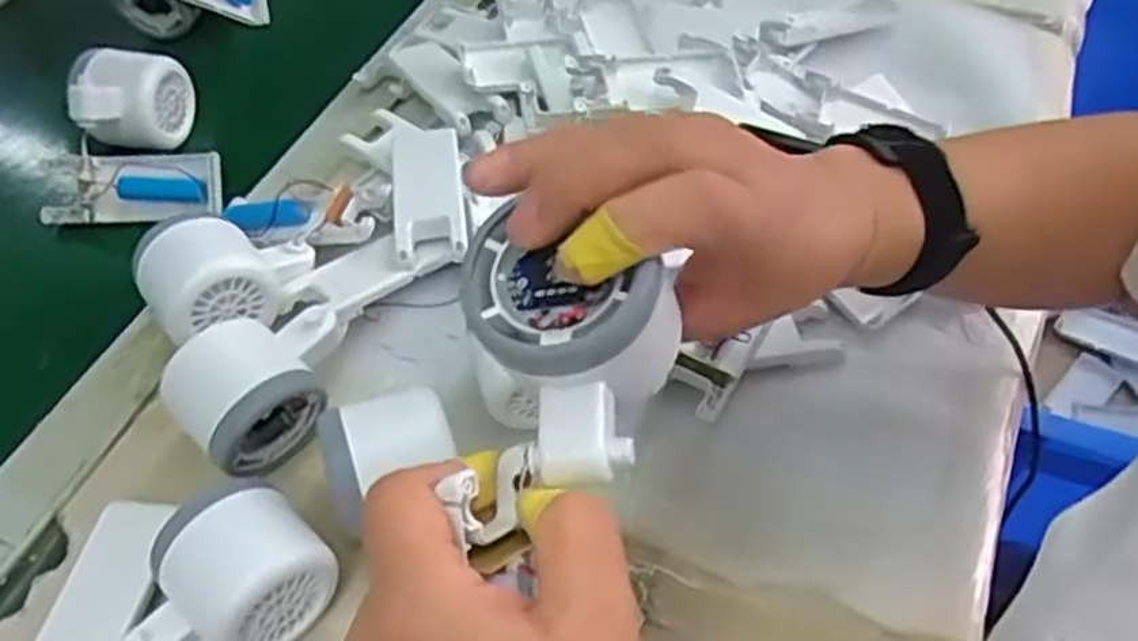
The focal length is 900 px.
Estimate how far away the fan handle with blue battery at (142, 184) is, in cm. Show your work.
Endpoints: (41, 206), (222, 199)
Physical size: about 10.8 cm
Apparent size = sqrt((222 - 41)^2 + (206 - 199)^2) = 181 px
Depth = focal length * physical size / apparent size = 900 * 10.8 / 181 = 53.7 cm
